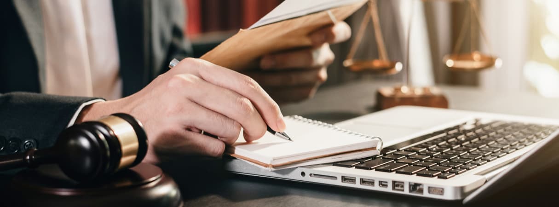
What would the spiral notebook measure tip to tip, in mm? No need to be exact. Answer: 140 mm
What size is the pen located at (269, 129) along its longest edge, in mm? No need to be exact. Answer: 136 mm
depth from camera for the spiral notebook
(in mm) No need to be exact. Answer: 783 mm
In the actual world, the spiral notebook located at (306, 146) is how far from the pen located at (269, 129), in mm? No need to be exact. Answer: 50 mm
